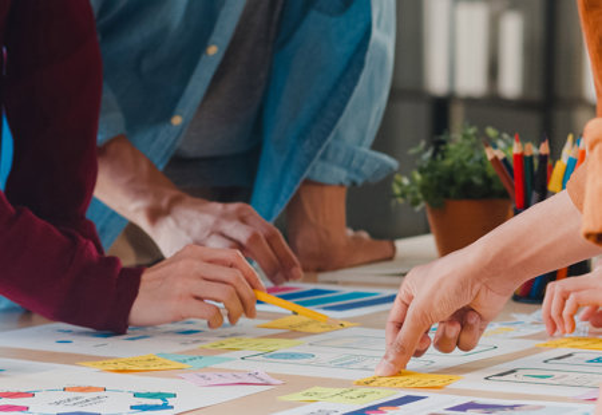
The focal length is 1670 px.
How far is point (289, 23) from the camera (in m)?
2.38
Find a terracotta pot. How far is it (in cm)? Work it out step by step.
Location: (464, 221)
Edges: (432, 233), (510, 205)
Apparent span = sqrt((510 - 432)^2 + (233 - 205)^2) = 83 px
True span ≈ 11.2 cm
Distance from the camera = focal length * true span / apparent span = 1670 * 11.2 / 83 = 225.3 cm
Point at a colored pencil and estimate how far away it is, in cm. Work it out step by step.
Location: (294, 308)
Edges: (253, 291), (340, 324)
Apparent span = sqrt((340 - 253)^2 + (324 - 291)^2) = 93 px
True span ≈ 9.7 cm
Distance from the camera = focal length * true span / apparent span = 1670 * 9.7 / 93 = 174.2 cm
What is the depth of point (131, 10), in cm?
217.7
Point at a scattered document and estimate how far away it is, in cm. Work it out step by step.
Location: (359, 356)
Edges: (220, 364), (535, 343)
Apparent span = sqrt((535 - 220)^2 + (364 - 343)^2) = 316 px
True span ≈ 29.9 cm
Distance from the camera = focal length * true span / apparent span = 1670 * 29.9 / 316 = 158.0 cm
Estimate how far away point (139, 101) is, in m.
2.23
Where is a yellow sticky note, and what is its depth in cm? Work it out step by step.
Location: (339, 395)
Edges: (278, 396), (396, 392)
Apparent span = sqrt((396 - 278)^2 + (396 - 392)^2) = 118 px
True span ≈ 9.9 cm
Distance from the camera = focal length * true span / apparent span = 1670 * 9.9 / 118 = 140.1 cm
